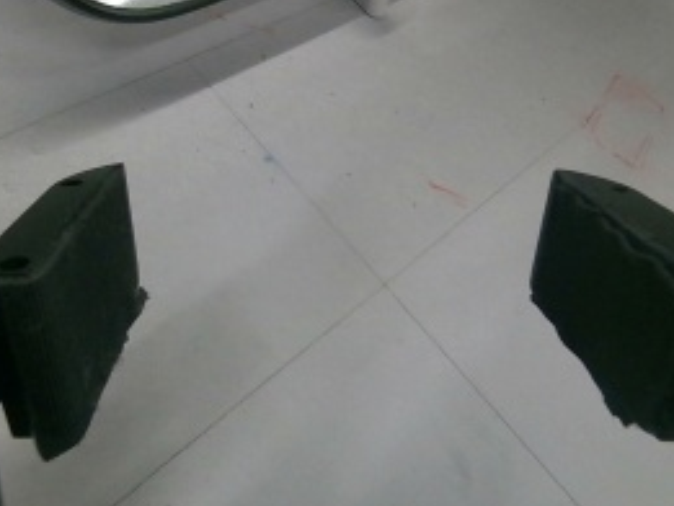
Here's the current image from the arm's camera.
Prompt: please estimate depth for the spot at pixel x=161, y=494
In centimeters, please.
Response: 11.8

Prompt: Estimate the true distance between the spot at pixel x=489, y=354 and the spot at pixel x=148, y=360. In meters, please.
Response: 0.092

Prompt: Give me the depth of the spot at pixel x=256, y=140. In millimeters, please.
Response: 167

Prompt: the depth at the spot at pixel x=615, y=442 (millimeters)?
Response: 159

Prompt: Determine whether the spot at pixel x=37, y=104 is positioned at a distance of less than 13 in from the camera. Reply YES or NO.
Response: YES

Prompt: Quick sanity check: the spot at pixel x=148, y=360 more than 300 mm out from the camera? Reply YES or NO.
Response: NO

